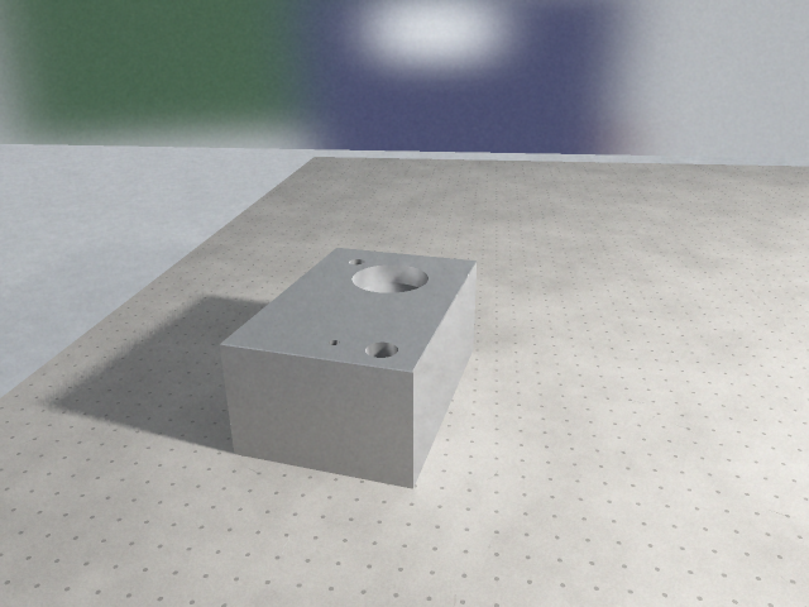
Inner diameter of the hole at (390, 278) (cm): 4.5
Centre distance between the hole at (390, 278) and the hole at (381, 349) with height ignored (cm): 9.0
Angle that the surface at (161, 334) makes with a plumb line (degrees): 90
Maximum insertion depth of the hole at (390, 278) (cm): 1.2
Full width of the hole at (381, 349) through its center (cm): 1.5
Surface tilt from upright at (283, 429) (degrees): 0
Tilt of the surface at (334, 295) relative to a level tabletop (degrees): 0
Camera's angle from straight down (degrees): 66
